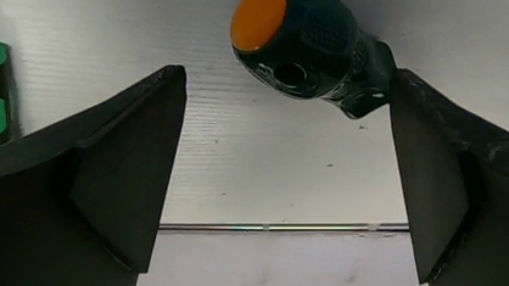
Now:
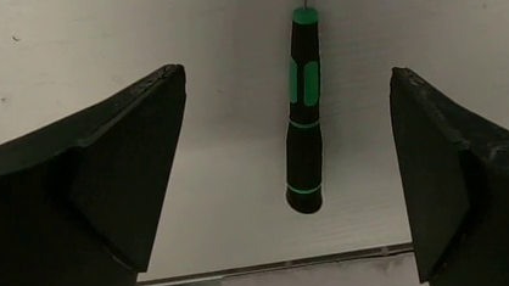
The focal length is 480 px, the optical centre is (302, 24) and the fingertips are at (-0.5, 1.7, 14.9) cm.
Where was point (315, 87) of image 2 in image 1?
[3, 118]
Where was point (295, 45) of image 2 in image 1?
out of view
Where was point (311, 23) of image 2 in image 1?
out of view
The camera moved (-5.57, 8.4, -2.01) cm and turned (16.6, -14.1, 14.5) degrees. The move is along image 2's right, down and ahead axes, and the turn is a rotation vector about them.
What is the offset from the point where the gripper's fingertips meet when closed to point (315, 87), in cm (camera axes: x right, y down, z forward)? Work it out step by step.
Match in image 1: (3, 118)
Lens distortion: small
With the camera's turn undone = (3, 118) rotated by (-16.6, 14.1, -14.5) degrees = (172, 316)
Parallax in y = 316 − 87 = 229 px
Pixels from centre = 316 − 24 = 292 px
Depth = (focal length × move down − pixels from centre × move ahead) ÷ parallax = (480 × 8.4 − 292 × (-2.01)) ÷ 229 = (4032 − (-586.92)) ÷ 229 = 4618.92 ÷ 229 = 20.2 cm
Right of the camera = (x − centre x) × depth ÷ focal length = (315 − 302) × 20.2 ÷ 480 = 0.5 cm
Down from the camera = (y − centre y) × depth ÷ focal length = (87 − 24) × 20.2 ÷ 480 = 2.7 cm
Offset = (right, down, depth) − fingertips = (0.5, 2.7, 20.2) − (-0.5, 1.7, 14.9) = (1.0, 1.0, 5.3) cm
Between the fingers? no
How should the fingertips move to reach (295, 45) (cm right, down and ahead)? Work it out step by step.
Match in image 1: out of view, so can't triangulate
Estimated depth ≈ 19.1 cm
Right of the camera = (x − centre x) × depth ÷ focal length = (295 − 302) × 19.1 ÷ 480 = -0.3 cm
Down from the camera = (y − centre y) × depth ÷ focal length = (45 − 24) × 19.1 ÷ 480 = 0.8 cm
Offset = (right, down, depth) − fingertips = (-0.3, 0.8, 19.1) − (-0.5, 1.7, 14.9) = (0.2, -0.9, 4.2) cm
Between the fingers? no
